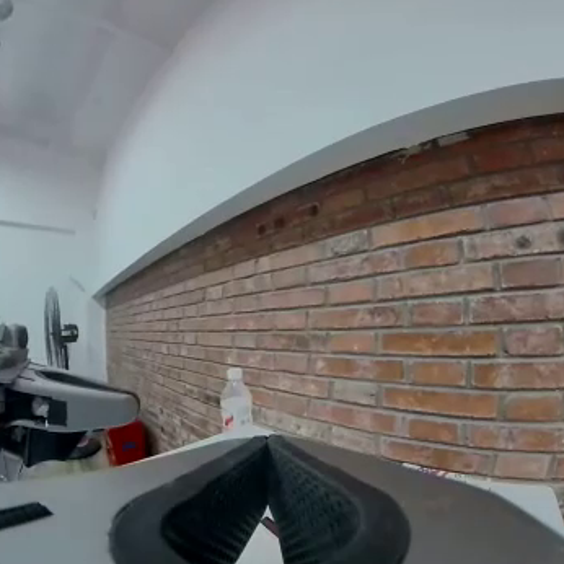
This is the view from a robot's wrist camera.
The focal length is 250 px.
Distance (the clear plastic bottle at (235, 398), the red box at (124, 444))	46 in.
